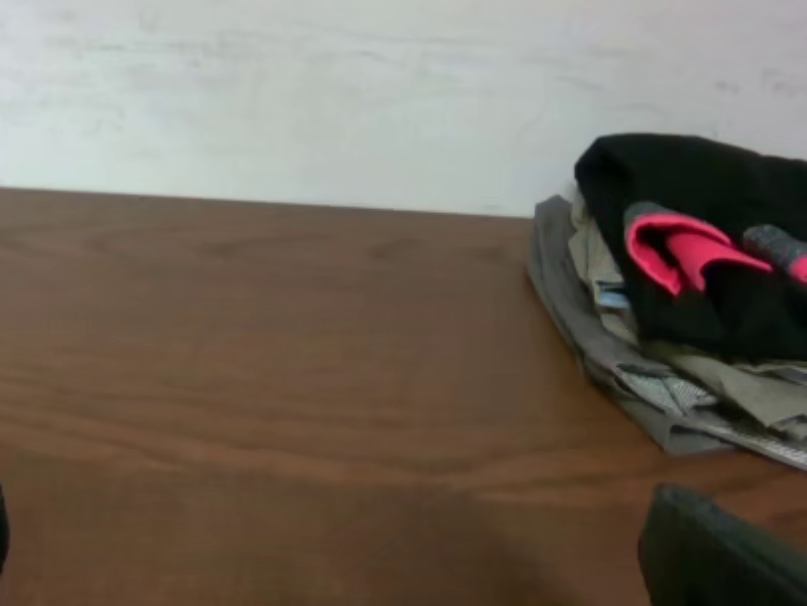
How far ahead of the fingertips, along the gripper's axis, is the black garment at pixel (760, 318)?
210 millimeters ahead.
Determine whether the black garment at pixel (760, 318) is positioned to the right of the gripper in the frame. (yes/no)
Yes
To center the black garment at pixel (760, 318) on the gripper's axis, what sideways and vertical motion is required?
It's 212 millimeters right and 69 millimeters down.
